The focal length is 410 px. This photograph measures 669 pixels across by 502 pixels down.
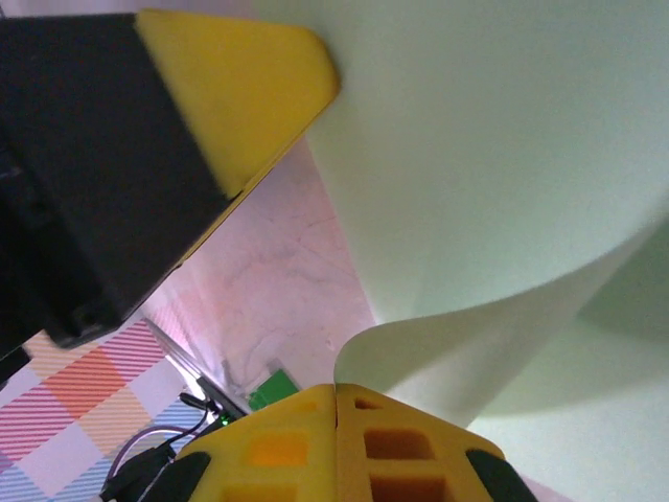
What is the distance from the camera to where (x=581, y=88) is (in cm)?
6.2

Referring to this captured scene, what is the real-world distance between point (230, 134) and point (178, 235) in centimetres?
2.1

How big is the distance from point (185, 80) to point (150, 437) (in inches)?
21.94

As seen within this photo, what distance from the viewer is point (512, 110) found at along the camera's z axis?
7.1cm

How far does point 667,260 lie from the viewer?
6.6 cm

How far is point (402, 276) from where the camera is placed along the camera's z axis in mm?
118

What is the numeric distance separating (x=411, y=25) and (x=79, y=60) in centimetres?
5.9

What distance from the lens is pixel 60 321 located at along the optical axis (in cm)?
8.6

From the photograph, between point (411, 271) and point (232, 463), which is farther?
point (411, 271)

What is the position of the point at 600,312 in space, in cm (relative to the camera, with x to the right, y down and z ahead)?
(5.3, 1.2, 7.9)

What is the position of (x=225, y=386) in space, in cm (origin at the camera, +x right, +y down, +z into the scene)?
(-11.0, 14.1, 43.1)

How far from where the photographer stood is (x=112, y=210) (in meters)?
0.074

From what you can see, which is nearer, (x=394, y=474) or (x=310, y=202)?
(x=394, y=474)

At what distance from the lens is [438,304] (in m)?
0.113

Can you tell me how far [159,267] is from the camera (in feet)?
0.256

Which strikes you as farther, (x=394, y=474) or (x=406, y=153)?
(x=406, y=153)

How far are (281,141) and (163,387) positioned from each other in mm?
757

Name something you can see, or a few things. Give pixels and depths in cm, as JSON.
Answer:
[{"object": "sheet", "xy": [502, 157], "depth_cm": 7.7}]
